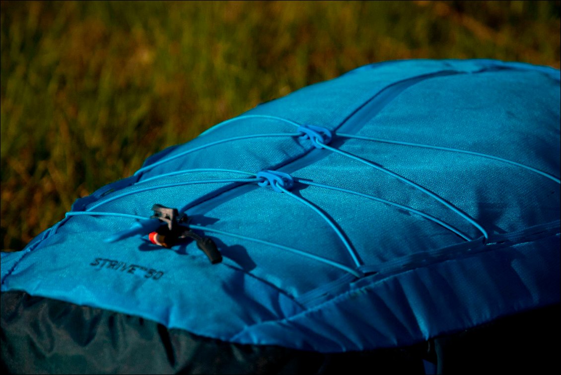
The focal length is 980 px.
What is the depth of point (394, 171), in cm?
82.5
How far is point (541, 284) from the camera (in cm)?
78.4
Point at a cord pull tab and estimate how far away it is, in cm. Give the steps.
Pixel: (205, 246)
Edge pixels: (185, 230), (221, 260)
Apparent size = √((221 - 185)² + (260 - 230)²) = 47 px
True size ≈ 3.4 cm
Distance from the camera = focal length × true size / apparent size = 980 × 3.4 / 47 = 70.9 cm
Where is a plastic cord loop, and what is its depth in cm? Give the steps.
Pixel: (275, 180)
Edge pixels: (257, 176), (293, 183)
Apparent size = √((293 - 257)² + (183 - 176)²) = 37 px
True size ≈ 3.0 cm
Distance from the camera = focal length × true size / apparent size = 980 × 3.0 / 37 = 79.5 cm
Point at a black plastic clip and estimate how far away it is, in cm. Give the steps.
Pixel: (180, 232)
Edge pixels: (152, 215), (221, 258)
Apparent size = √((221 - 152)² + (258 - 215)²) = 81 px
True size ≈ 6.1 cm
Distance from the camera = focal length × true size / apparent size = 980 × 6.1 / 81 = 73.8 cm
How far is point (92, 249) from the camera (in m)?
0.735
